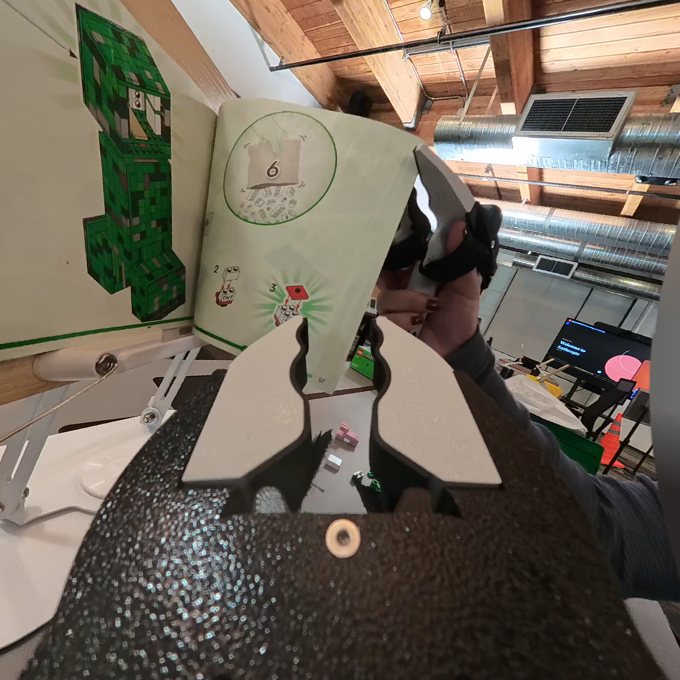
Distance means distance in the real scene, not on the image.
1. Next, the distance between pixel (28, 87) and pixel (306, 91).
490.6 centimeters
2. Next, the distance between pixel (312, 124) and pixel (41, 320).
18.8 centimeters
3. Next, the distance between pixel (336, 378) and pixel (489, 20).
323.2 centimeters
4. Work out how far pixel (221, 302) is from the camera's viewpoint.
21.4 centimeters
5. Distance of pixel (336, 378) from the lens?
18.6 centimeters
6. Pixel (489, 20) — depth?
209.1 centimeters
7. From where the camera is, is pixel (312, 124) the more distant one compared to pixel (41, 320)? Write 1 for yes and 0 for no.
1
